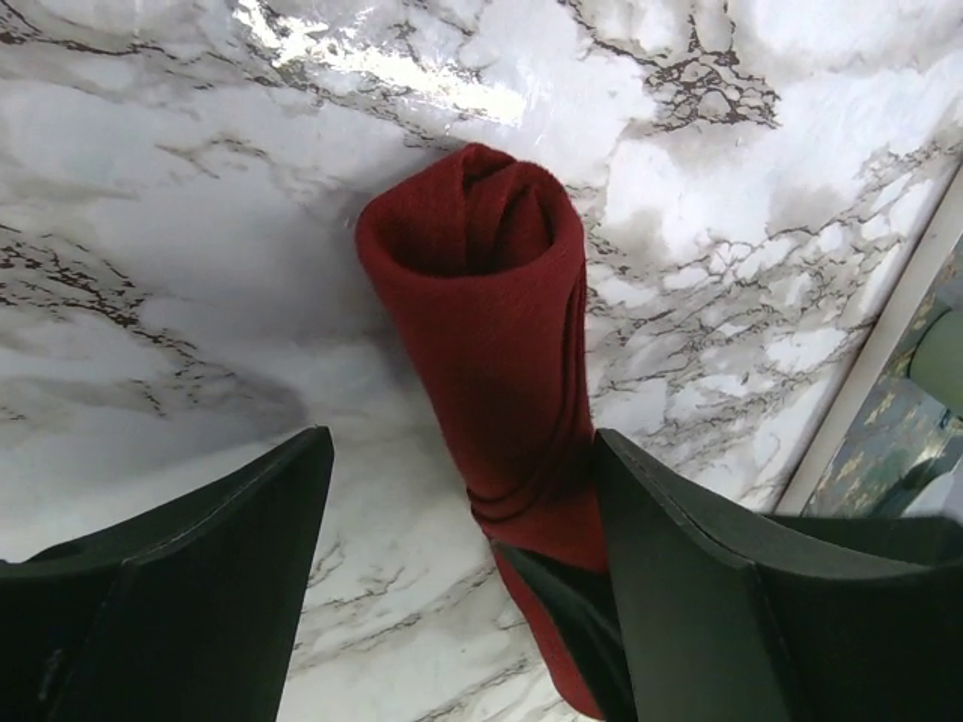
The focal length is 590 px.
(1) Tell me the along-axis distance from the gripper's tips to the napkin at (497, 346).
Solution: 0.7 cm
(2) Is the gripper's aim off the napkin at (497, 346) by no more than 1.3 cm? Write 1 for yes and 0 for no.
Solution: 0
